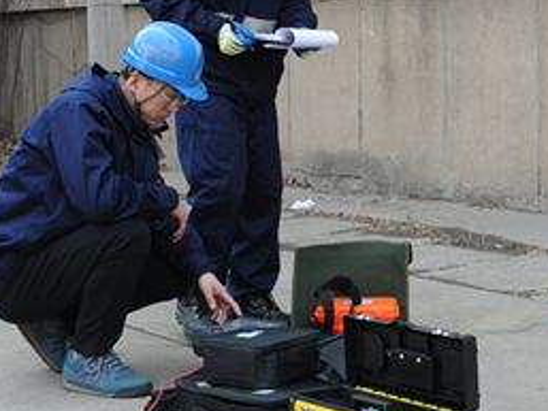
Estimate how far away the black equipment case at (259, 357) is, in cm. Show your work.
Endpoints: (201, 359), (320, 354)
Real size ~ 37.3 cm
Size in pixels = sqrt((320 - 201)**2 + (359 - 354)**2) = 119 px
Focal length ~ 1270 px
Depth = focal length * real size / size in pixels = 1270 * 37.3 / 119 = 398.1 cm
